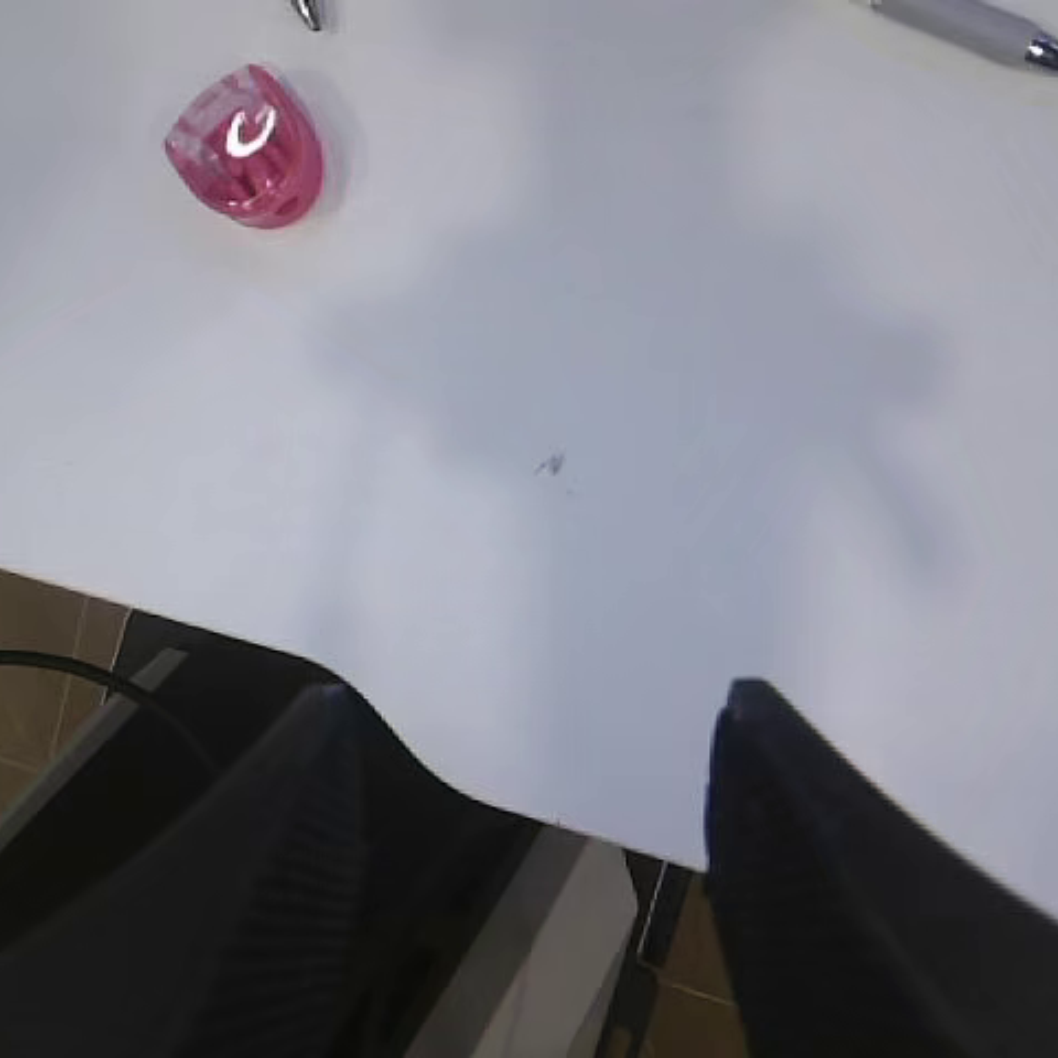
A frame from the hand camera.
the pink translucent pencil sharpener near (x=245, y=148) grip opening (cm): 4.2
measured depth of the pink translucent pencil sharpener near (x=245, y=148) (cm): 29.7
